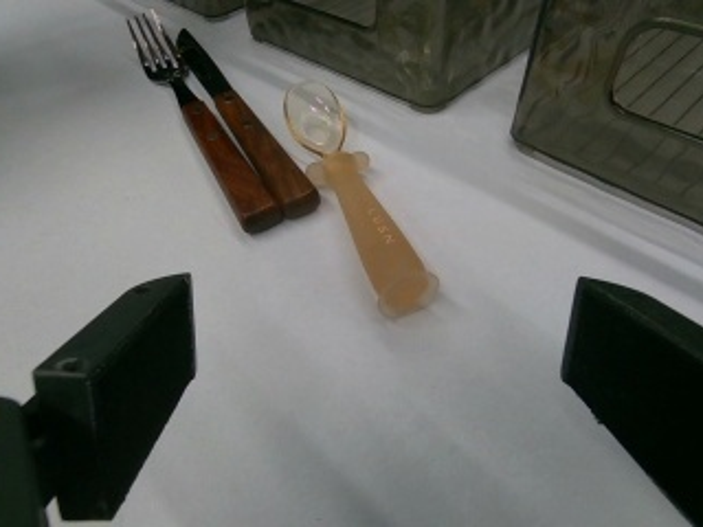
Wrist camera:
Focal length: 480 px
am i right that the spot at pixel [389, 60] is further from camera than the spot at pixel [139, 27]
Reply YES or NO.

NO

am i right that the spot at pixel [497, 350] is further from camera than the spot at pixel [242, 207]
Reply YES or NO.

NO

am i right that the spot at pixel [565, 170] is further from camera than the spot at pixel [249, 323]
Reply YES or NO.

YES

Give the depth of the spot at pixel [220, 486] relative to the camera. [millimeters] Roughly is fine.

127 mm

